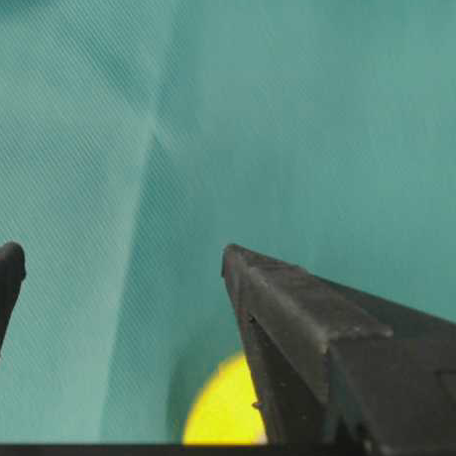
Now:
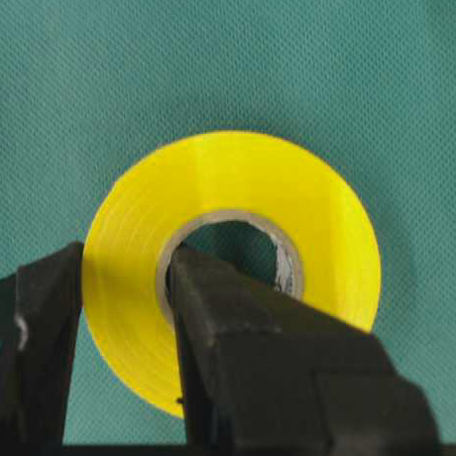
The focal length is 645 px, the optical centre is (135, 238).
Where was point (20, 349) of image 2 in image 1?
on the gripper
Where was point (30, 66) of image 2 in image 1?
[186, 259]
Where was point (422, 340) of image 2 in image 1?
out of view
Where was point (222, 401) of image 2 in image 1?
on the gripper
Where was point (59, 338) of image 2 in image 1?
on the gripper
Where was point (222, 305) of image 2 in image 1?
on the gripper
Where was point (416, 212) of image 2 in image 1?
out of view
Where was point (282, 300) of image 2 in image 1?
on the gripper
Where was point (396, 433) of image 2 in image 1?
on the gripper
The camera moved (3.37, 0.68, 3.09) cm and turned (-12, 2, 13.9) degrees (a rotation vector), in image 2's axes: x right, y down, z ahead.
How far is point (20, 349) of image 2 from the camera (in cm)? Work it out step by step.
Same point in image 1: it moves with the camera, so can't triangulate
Estimated depth ≈ 9.0 cm
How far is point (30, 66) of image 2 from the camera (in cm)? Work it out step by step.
Same point in image 1: (186, 259)
Lens distortion: small
Corrected for the turn = (186, 259) rotated by (12, -2, -13.9) degrees = (151, 114)
Disparity in x = 151 − 30 = 121 px
Pixels from centre = 151 − 135 = 16 px
Depth = (focal length × move right − pixels from centre × move ahead) ÷ disparity = (645 × 3.37 − 16 × 3.09) ÷ 121 = (2173.65 − 49.44) ÷ 121 = 2124.21 ÷ 121 = 17.6 cm
